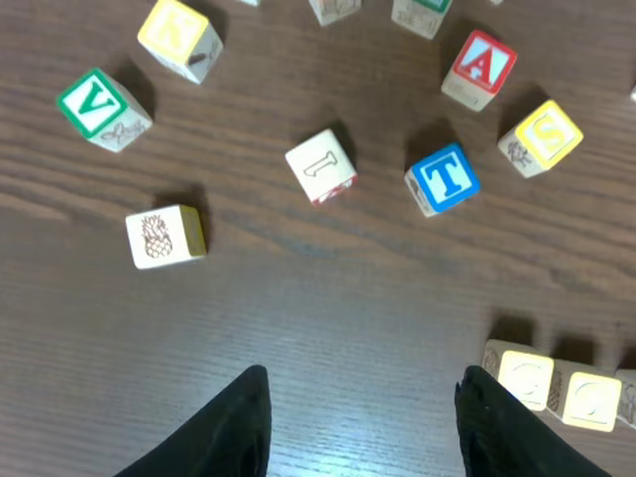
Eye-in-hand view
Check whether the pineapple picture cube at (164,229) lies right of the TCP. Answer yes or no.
no
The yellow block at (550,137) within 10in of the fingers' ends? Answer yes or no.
yes
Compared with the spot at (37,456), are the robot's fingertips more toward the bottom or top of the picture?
top
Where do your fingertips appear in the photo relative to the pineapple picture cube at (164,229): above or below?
below
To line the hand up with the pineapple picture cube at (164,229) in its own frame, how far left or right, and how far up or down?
10.6cm left, then 2.7cm down
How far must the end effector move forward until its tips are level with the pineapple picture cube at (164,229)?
14.2cm
